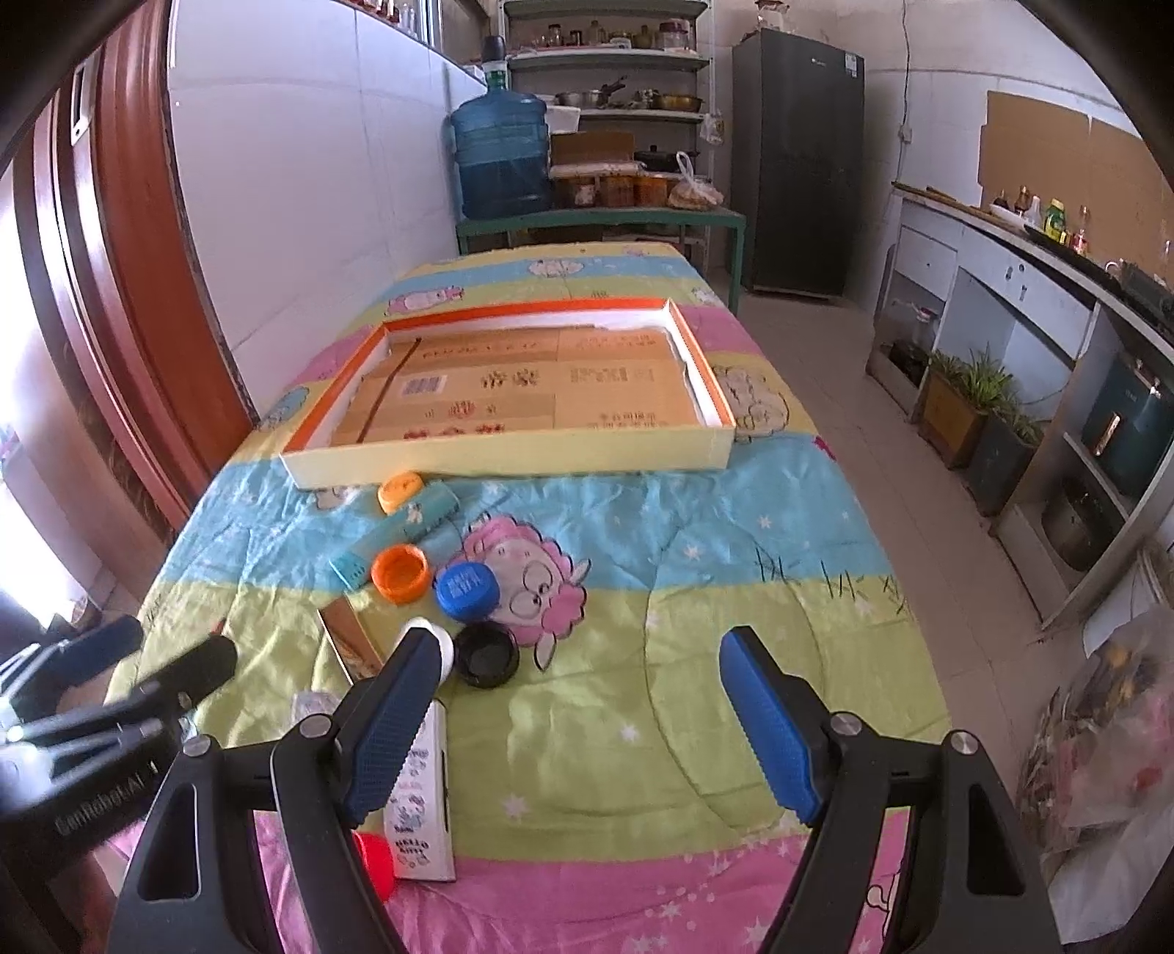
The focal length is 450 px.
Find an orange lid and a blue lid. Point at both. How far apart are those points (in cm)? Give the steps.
Orange lid: pixel (400, 573), depth ≈ 22.4 cm
Blue lid: pixel (467, 589), depth ≈ 20.5 cm
Gap in the image plane ≈ 4.2 cm
Depth gap = 22.4 - 20.5 = 1.9 cm
Total distance = √(gap in the image plane² + depth gap²) = √(4.2² + 1.9²) = 4.6 cm
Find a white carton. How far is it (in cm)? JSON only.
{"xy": [424, 800], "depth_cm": 13.8}
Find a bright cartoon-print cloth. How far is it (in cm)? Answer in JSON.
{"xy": [734, 588], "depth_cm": 21.3}
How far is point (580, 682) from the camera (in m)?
0.183
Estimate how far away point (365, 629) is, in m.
0.204
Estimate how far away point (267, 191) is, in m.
0.310
